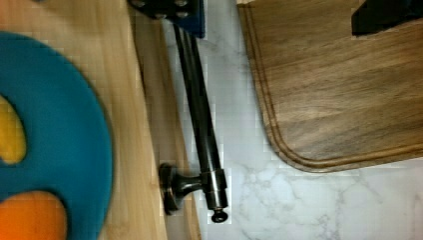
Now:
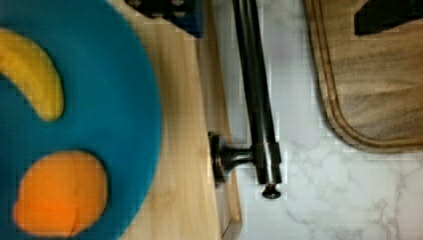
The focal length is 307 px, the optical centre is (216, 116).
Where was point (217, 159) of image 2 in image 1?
[169, 189]
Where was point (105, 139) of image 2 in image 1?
[63, 178]
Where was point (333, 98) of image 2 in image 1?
[274, 125]
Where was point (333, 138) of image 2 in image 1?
[278, 160]
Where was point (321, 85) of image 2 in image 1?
[263, 114]
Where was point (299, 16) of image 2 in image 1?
[242, 54]
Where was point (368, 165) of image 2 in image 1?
[310, 183]
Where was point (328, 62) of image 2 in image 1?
[268, 94]
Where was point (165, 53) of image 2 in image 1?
[116, 98]
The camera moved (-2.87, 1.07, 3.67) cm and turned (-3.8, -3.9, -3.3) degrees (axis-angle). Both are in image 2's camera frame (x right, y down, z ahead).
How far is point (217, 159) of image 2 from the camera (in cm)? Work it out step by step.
Match in image 1: (169, 189)
Lens distortion: small
Without the rotation = (169, 189) rotated by (3.8, 3.9, 3.3) degrees = (187, 165)
Disparity in x = 187 - 217 = -30 px
Pixels from centre = 187 - 216 = -29 px
Depth = (focal length * move right - pixels from centre * move ahead) / disparity = (307 * (-2.87) - (-29) * 3.67) / (-30) = (-881.09 - (-106.43)) / (-30) = -774.66 / (-30) = 25.8 cm
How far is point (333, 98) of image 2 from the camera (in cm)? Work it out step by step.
Match in image 1: (274, 125)
Lens distortion: small
Without the rotation = (274, 125) rotated by (3.8, 3.9, 3.3) degrees = (296, 109)
Disparity in x = 296 - 333 = -37 px
Pixels from centre = 296 - 216 = 80 px
Depth = (focal length * move right - pixels from centre * move ahead) / disparity = (307 * (-2.87) - 80 * 3.67) / (-37) = (-881.09 - 293.6) / (-37) = -1174.69 / (-37) = 31.7 cm
